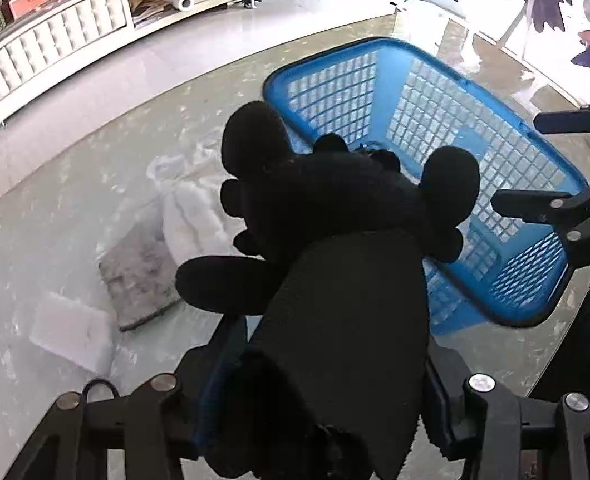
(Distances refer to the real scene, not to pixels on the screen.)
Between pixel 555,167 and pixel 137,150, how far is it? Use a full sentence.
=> A string stretched from pixel 137,150 to pixel 555,167 would measure 45.3 cm.
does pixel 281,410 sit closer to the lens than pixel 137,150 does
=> yep
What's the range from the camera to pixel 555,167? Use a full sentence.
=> Relative to the camera, pixel 555,167 sits at a depth of 21.4 cm.
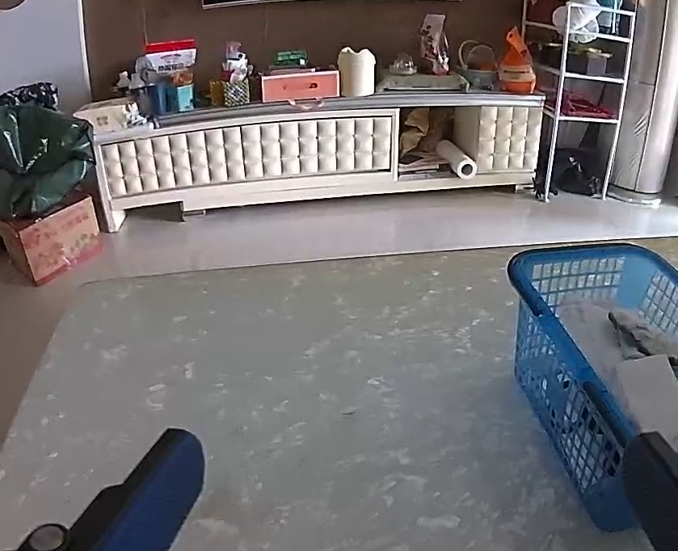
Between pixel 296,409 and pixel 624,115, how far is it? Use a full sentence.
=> A string stretched from pixel 624,115 to pixel 296,409 would measure 199.1 cm.
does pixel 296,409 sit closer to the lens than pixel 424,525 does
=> nope
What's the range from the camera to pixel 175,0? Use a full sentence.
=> Relative to the camera, pixel 175,0 sits at a depth of 166.7 cm.
